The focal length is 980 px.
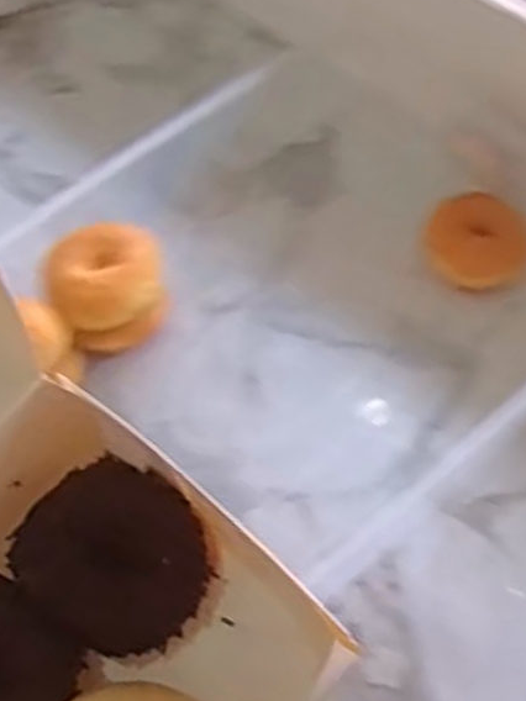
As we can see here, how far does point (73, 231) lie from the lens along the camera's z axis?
608 millimetres

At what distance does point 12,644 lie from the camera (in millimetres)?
345

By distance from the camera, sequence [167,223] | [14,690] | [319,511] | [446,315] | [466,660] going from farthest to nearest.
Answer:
[167,223], [446,315], [319,511], [466,660], [14,690]

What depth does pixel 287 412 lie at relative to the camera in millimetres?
581

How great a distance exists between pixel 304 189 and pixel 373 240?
7.4 cm

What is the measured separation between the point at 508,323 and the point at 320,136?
0.198 m

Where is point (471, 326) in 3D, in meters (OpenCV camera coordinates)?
(0.128, -0.014, 0.604)

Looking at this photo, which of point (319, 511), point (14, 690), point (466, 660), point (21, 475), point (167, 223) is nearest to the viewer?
point (14, 690)

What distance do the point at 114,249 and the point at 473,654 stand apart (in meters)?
0.313

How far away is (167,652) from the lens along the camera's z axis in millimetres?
362

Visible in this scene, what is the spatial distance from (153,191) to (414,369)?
0.670 feet

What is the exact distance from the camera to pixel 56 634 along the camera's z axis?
346 mm

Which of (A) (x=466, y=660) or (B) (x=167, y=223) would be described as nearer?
(A) (x=466, y=660)

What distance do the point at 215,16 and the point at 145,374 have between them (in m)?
0.308

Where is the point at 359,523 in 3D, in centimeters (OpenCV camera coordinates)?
(5.5, 9.8, 54.3)

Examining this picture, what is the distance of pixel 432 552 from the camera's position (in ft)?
1.712

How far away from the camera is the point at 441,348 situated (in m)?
0.601

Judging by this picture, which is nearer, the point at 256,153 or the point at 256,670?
the point at 256,670

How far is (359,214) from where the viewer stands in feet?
2.155

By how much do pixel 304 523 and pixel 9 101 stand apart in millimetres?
397

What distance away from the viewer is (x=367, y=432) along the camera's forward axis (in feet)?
1.872

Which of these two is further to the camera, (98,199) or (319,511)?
(98,199)

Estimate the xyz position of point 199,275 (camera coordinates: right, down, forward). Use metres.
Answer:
(-0.041, -0.047, 0.660)
